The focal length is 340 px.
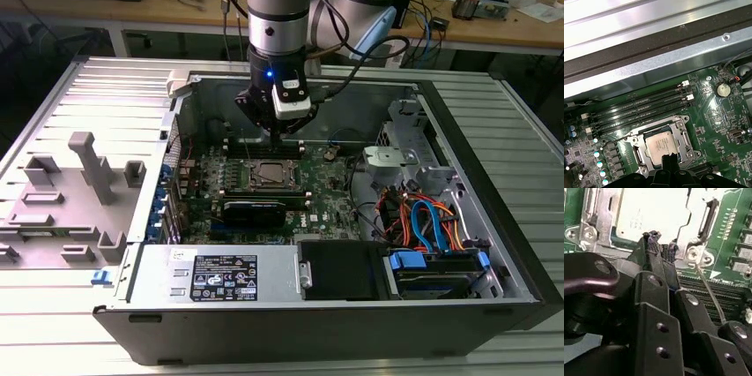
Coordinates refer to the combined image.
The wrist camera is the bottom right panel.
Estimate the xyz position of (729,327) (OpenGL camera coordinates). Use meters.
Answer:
(0.025, -0.016, -0.125)

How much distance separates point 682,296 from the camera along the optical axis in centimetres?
13.0

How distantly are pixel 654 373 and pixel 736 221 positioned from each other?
0.553ft

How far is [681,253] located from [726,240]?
1.25 inches

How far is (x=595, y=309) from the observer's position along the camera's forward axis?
110 millimetres

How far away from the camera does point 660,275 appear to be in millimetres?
138

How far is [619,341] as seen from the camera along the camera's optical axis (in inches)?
4.25

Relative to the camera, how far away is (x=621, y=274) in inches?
4.95

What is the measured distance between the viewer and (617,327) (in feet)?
0.372

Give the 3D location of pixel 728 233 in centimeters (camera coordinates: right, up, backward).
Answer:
(4.6, 3.2, -23.0)

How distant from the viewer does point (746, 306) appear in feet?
0.814

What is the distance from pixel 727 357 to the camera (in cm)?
10.1

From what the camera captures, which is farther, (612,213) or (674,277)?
(612,213)

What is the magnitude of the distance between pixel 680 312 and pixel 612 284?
0.088ft

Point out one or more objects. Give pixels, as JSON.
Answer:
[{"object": "thin wire lever", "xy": [711, 294]}]

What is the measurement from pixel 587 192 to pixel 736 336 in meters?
0.132

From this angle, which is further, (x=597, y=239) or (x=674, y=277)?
(x=597, y=239)

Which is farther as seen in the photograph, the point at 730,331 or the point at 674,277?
the point at 674,277
